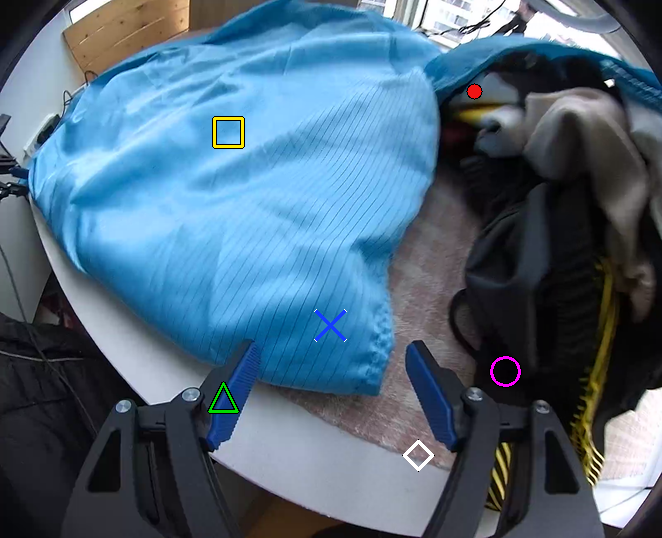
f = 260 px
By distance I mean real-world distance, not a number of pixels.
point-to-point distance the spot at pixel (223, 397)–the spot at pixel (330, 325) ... 6 cm.
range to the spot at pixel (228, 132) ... 18 cm.
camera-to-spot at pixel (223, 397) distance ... 7 cm.
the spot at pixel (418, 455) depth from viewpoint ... 13 cm.
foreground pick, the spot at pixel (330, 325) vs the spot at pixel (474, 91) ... The spot at pixel (330, 325).
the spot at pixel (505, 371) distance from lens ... 13 cm.
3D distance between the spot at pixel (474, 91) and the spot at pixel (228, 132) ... 22 cm.
